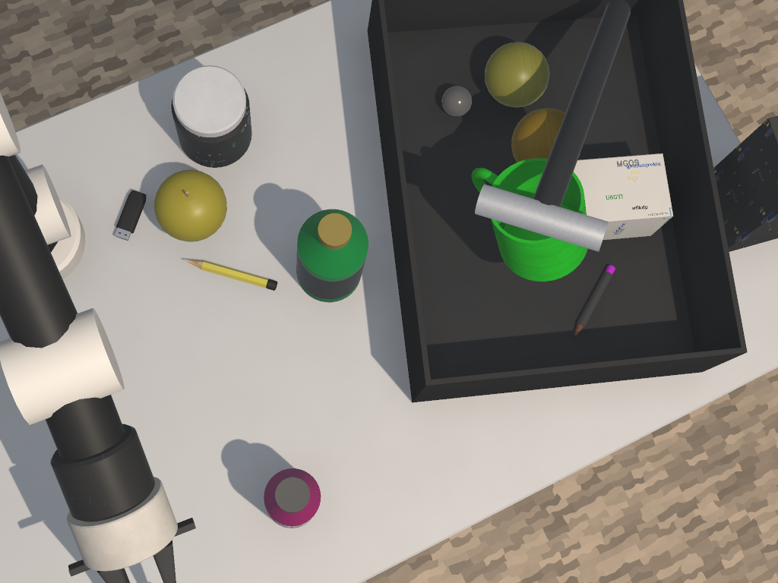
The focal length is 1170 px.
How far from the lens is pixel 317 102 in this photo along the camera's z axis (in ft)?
3.997

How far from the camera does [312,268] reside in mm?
1066

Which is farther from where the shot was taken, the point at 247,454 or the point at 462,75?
the point at 462,75

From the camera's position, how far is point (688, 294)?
119.3cm

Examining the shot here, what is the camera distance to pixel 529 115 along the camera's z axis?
1.099 meters

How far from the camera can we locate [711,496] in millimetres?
1949

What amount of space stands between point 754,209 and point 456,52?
1.159ft

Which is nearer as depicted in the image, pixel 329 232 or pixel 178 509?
pixel 329 232

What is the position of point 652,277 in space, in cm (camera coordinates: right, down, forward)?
(27.2, -1.5, 120.4)

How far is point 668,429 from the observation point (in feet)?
6.457

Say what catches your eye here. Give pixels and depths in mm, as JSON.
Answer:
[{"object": "plug", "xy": [130, 215], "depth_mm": 1165}, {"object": "pen", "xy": [594, 299], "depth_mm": 1185}]

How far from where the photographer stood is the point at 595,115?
123.9 cm

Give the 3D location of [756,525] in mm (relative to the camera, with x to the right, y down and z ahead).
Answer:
(613, 391, 1945)

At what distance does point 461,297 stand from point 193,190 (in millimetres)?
288

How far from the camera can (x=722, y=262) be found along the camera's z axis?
43.25 inches

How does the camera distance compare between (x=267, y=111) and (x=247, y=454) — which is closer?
(x=247, y=454)

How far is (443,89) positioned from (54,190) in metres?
0.414

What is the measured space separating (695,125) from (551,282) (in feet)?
0.689
